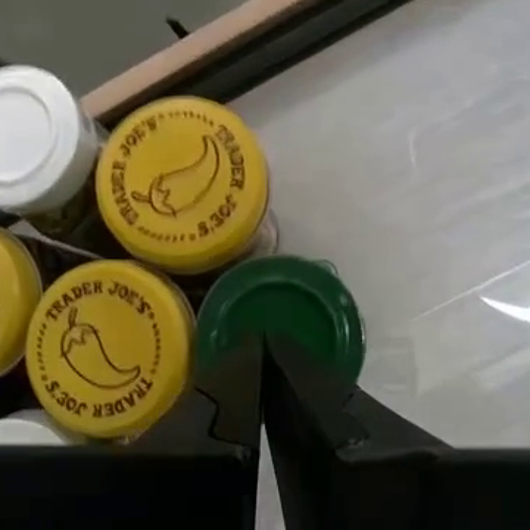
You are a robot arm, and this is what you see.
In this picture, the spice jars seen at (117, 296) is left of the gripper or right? Going by the photo, left.
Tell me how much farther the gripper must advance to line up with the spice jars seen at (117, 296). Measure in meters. Approx. 0.027 m.
